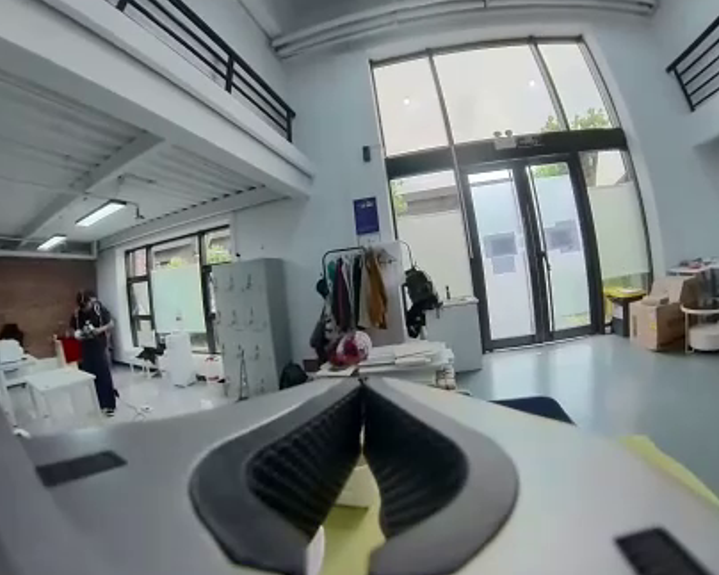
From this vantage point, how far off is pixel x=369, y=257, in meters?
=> The camera is 2.811 m from pixel x=369, y=257.
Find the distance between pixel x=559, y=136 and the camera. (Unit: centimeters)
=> Close to 273.4 cm.
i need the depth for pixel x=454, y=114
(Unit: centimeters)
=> About 311.5 cm from the camera.
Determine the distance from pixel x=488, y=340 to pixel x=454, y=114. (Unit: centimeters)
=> The distance is about 308.2 cm.
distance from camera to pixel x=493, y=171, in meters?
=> The camera is 3.076 m from pixel x=493, y=171.
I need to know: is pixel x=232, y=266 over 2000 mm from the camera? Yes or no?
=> yes
